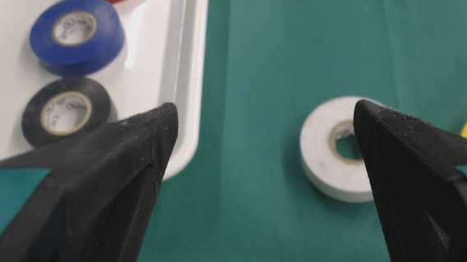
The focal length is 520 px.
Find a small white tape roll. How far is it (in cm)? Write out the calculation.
Position in the image: (339, 176)
Edge pixels: (334, 100), (337, 199)
Apparent size = sqrt((337 - 334)^2 + (199 - 100)^2) = 99 px
Real size: about 7.5 cm
Distance = focal length * real size / apparent size = 520 * 7.5 / 99 = 39.4 cm
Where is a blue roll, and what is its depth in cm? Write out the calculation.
Position in the image: (76, 39)
Edge pixels: (37, 56), (117, 16)
Apparent size = sqrt((117 - 37)^2 + (56 - 16)^2) = 89 px
Real size: about 7.3 cm
Distance = focal length * real size / apparent size = 520 * 7.3 / 89 = 42.7 cm
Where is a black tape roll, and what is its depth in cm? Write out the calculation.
Position in the image: (70, 107)
Edge pixels: (22, 121), (107, 95)
Apparent size = sqrt((107 - 22)^2 + (121 - 95)^2) = 89 px
Real size: about 6.6 cm
Distance = focal length * real size / apparent size = 520 * 6.6 / 89 = 38.6 cm
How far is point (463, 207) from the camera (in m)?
0.09
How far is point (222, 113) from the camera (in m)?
0.41
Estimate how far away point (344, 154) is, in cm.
38.8
